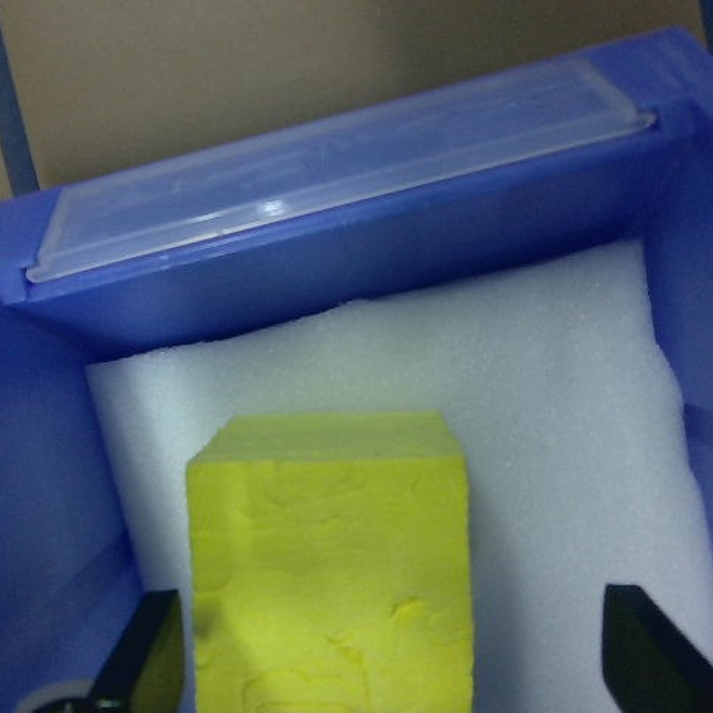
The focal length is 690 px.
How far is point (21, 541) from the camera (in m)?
0.162
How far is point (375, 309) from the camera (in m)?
0.207
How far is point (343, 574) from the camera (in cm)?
15.0
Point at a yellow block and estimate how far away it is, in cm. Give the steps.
Pixel: (330, 581)
Edges: (192, 562), (470, 562)
Span in pixels = 470 − 192 = 278 px
True span ≈ 6.1 cm
Distance = focal length × true span / span in pixels = 690 × 6.1 / 278 = 15.1 cm
